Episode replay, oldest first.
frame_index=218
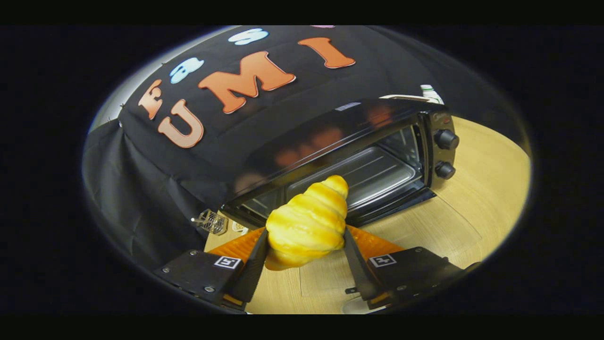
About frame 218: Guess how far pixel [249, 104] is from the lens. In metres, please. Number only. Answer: 0.631
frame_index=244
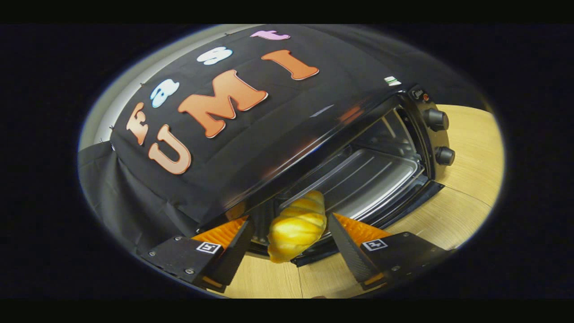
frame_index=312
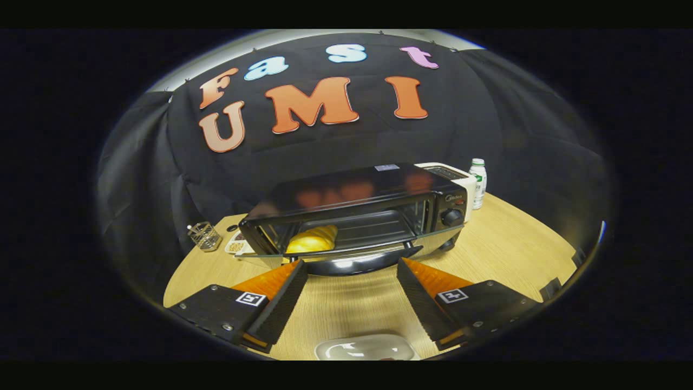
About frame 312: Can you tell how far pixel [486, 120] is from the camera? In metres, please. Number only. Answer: 0.661
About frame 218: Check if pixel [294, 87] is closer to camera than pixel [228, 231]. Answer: Nope
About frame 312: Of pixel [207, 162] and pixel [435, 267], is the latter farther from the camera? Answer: Nope
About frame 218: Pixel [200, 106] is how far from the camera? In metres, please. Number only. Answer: 0.582
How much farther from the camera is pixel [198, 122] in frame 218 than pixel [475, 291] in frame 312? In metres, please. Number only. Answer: 0.565
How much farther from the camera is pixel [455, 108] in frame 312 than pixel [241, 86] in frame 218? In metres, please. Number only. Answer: 0.098
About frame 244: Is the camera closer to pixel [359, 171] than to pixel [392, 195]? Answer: Nope
